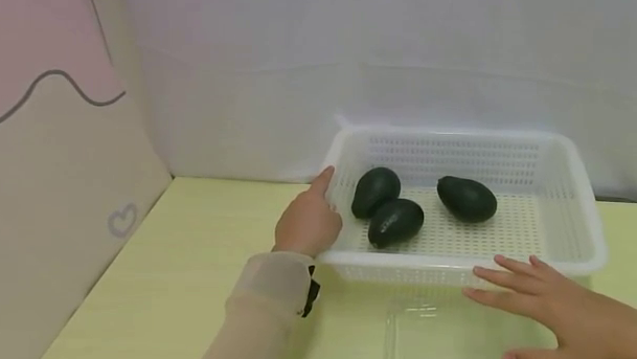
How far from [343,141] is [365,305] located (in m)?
0.24

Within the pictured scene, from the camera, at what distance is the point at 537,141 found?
0.67 meters

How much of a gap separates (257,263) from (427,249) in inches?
9.48

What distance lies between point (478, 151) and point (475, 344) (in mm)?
293

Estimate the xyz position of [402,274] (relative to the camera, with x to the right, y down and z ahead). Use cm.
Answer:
(10.9, 13.4, 64.5)

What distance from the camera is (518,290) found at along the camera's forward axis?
438 millimetres

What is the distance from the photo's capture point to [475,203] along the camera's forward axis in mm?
668

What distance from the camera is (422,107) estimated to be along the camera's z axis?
2.231 feet

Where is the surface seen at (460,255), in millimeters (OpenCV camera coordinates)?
(186, 112, 648)

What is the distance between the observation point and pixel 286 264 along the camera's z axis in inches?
20.06

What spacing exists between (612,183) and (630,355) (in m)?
0.40

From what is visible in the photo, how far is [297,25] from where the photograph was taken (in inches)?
25.73

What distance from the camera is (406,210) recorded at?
66.2 cm

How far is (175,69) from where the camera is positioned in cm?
73.6

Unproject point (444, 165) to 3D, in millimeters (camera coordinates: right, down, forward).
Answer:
(186, -22, 720)

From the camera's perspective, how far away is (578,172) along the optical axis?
0.60 meters

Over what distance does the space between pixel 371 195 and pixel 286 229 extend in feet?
0.55
